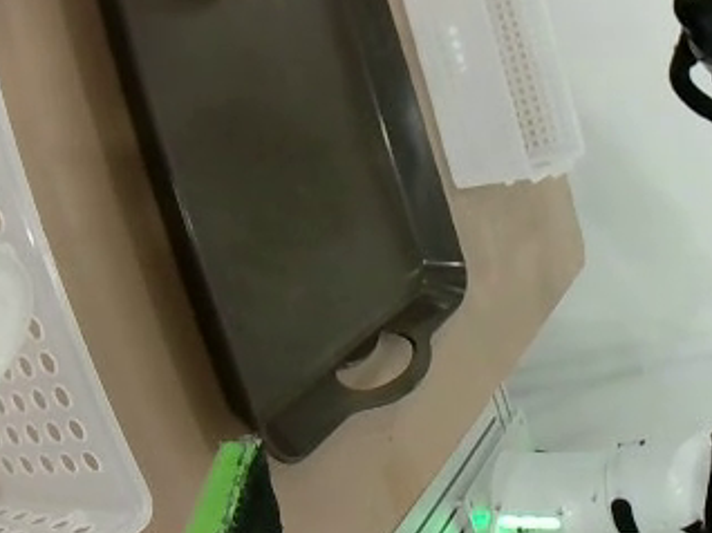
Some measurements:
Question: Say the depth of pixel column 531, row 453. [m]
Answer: 1.033 metres

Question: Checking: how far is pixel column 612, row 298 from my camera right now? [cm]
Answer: 180.4 centimetres

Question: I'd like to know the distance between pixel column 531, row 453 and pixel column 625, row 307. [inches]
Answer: 34.3 inches

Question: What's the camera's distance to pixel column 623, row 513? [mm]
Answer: 928 millimetres

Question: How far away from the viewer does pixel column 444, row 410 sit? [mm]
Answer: 616 millimetres

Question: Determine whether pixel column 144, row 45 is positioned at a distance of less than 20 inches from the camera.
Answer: yes

